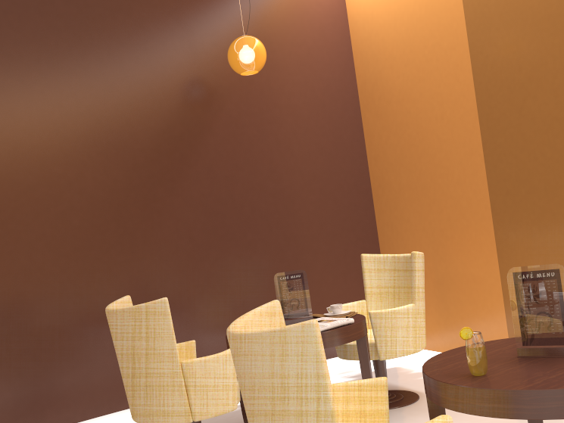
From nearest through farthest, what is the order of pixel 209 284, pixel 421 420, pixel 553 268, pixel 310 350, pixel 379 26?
pixel 310 350
pixel 553 268
pixel 421 420
pixel 209 284
pixel 379 26

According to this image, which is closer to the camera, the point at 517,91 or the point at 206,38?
the point at 517,91

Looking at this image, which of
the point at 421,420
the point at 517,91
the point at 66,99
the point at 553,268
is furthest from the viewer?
the point at 66,99

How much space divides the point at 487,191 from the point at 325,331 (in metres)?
1.83

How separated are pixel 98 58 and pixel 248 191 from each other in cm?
160

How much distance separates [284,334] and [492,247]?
338 centimetres

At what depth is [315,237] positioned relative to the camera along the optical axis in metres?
5.92

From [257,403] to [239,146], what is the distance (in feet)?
12.8

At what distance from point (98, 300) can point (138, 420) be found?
5.27 ft

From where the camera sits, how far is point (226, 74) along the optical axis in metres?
5.69

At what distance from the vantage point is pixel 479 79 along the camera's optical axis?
479cm

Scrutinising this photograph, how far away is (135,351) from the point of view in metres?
3.45

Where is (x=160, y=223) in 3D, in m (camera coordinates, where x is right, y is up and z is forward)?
(-0.96, -0.10, 5.28)

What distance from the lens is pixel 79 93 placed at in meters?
5.05

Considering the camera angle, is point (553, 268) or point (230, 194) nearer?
point (553, 268)

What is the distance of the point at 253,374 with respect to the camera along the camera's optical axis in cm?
194

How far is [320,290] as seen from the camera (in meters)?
5.90

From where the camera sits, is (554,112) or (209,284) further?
(209,284)

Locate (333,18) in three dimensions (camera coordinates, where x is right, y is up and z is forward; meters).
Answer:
(0.46, 1.75, 6.19)

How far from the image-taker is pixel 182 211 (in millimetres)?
5386

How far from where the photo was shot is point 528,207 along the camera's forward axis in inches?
177

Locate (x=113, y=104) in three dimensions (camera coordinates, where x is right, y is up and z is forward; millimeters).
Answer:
(-1302, 827, 5186)

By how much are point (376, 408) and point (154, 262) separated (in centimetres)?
310
